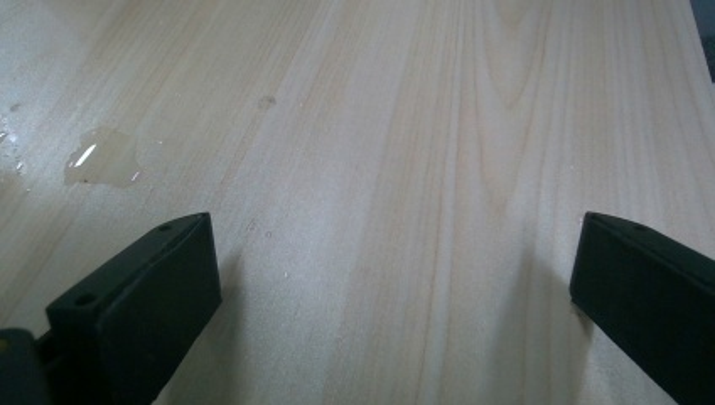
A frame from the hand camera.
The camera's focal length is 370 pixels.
| small puddle in view | yes |
